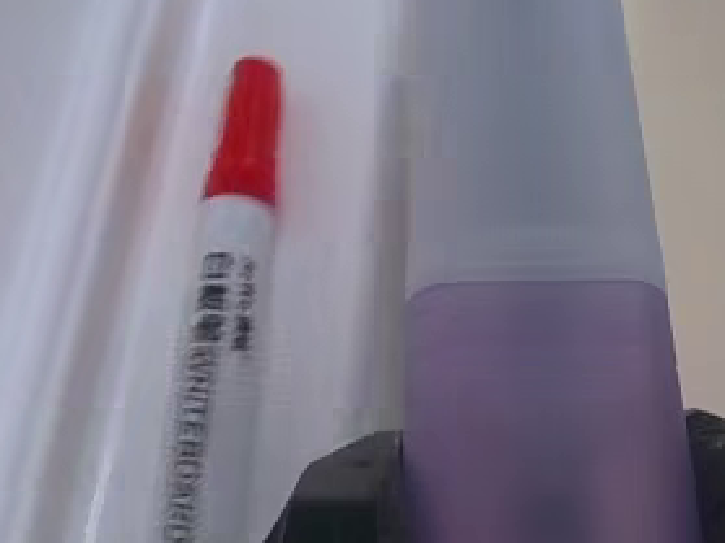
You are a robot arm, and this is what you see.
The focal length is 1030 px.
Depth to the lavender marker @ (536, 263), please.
Approximately 0.100 m.
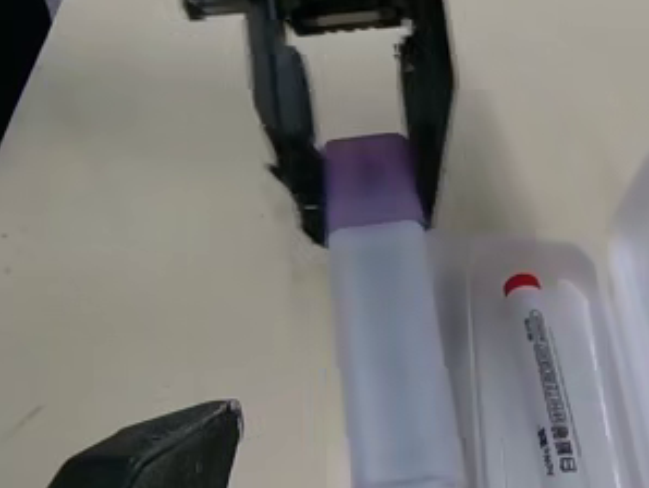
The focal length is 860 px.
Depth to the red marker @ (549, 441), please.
Approximately 0.251 m.
